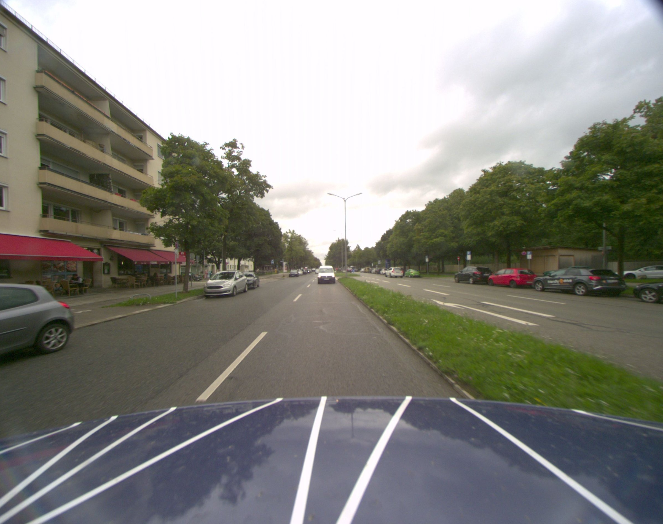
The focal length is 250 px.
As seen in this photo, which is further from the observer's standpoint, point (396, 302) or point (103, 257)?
point (103, 257)

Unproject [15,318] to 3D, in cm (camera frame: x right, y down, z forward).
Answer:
(-571, 102, 432)

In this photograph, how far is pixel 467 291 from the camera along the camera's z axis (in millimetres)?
16677

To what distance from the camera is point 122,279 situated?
1915 cm

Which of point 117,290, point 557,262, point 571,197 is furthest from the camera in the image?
point 557,262

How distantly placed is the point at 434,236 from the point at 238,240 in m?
36.0

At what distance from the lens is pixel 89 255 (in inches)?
591

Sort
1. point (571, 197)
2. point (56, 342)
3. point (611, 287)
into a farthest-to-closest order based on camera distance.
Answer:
point (571, 197), point (611, 287), point (56, 342)

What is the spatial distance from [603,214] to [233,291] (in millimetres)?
20900

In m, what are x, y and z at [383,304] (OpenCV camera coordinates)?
(1.88, 1.57, 9.24)

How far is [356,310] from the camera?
381 inches

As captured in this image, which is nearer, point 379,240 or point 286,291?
point 286,291

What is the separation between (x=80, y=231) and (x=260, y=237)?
3291 cm

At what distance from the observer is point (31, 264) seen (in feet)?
44.0

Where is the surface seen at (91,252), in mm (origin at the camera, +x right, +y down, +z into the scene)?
(-16853, -678, 17111)

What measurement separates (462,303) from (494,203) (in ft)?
56.9

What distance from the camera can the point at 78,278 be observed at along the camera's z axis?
49.2 ft

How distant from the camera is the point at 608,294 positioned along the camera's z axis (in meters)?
13.1

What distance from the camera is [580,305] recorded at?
1085cm

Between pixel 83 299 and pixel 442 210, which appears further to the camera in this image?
pixel 442 210

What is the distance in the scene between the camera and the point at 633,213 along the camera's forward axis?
41.2 ft

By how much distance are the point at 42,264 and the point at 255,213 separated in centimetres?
1319

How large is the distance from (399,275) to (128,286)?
31.7 meters
